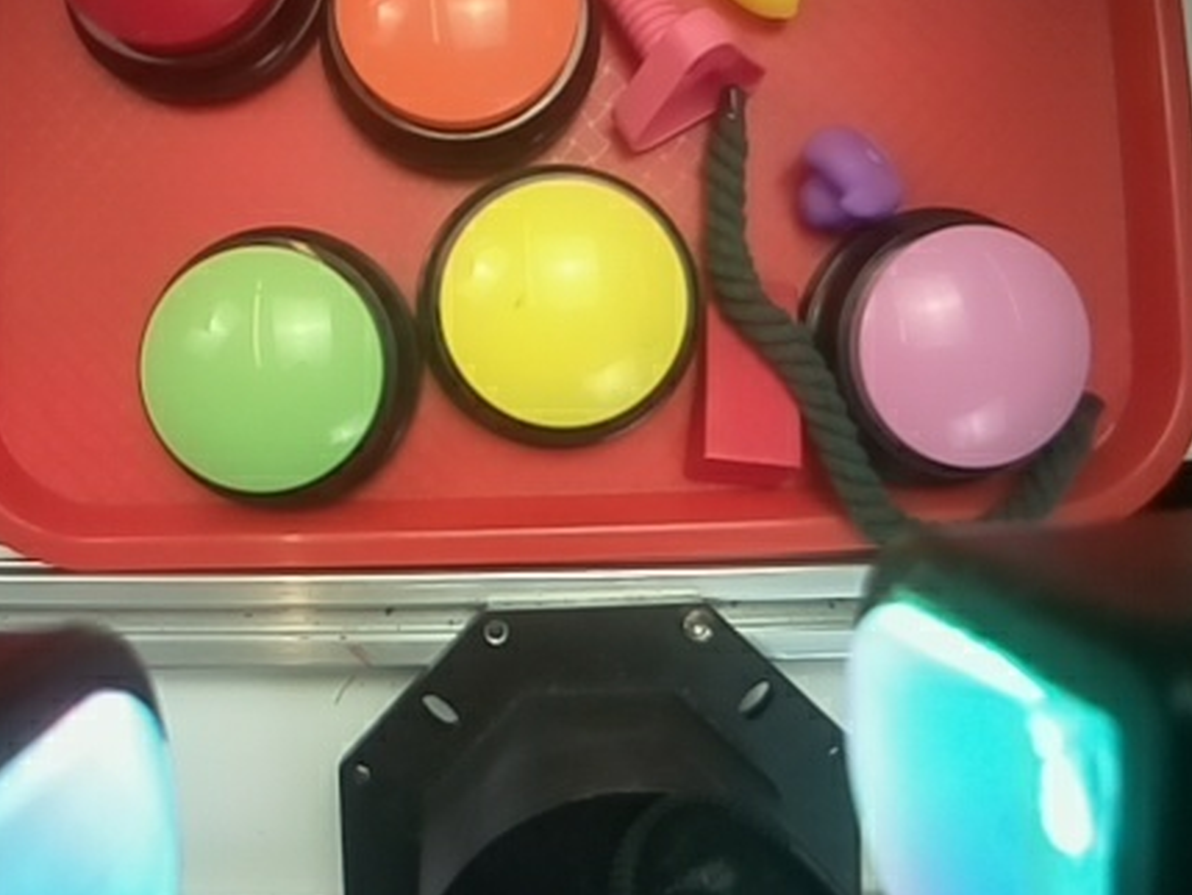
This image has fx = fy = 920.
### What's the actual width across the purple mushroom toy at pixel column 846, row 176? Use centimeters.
2.9

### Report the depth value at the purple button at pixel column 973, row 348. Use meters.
0.261

